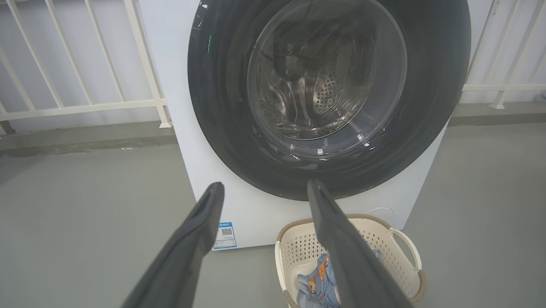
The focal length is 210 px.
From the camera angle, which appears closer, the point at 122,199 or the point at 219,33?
the point at 219,33

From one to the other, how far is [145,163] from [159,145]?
13.2 centimetres

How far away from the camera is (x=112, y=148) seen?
3.481 ft

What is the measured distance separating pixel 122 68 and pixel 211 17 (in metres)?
0.943

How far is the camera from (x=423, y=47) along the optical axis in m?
0.341

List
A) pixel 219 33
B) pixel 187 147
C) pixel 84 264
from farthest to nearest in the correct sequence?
pixel 84 264 → pixel 187 147 → pixel 219 33

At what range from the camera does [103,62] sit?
94.4cm

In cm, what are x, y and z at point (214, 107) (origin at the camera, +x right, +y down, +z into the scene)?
(-10.1, -7.9, 36.2)

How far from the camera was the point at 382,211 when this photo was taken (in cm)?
58.0

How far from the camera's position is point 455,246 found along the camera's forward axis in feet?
1.930

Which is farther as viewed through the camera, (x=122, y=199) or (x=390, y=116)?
(x=122, y=199)

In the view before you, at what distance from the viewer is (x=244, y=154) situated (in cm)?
41.7

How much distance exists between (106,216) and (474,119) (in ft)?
6.515

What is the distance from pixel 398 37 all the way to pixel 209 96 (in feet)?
1.093

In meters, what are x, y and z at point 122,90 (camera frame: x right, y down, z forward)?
(-0.747, -0.315, 1.019)

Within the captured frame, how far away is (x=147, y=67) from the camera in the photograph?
95.3 centimetres

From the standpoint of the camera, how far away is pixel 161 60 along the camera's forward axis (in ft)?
1.128

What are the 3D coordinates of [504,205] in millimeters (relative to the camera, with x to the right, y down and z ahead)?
(814, 181, 711)

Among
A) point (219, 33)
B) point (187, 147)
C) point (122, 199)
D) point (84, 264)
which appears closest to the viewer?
point (219, 33)

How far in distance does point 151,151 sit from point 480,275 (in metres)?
1.288

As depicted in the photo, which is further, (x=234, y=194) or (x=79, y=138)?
(x=79, y=138)

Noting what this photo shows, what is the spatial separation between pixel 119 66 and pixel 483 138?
1927mm

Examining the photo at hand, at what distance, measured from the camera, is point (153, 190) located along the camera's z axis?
81.4cm
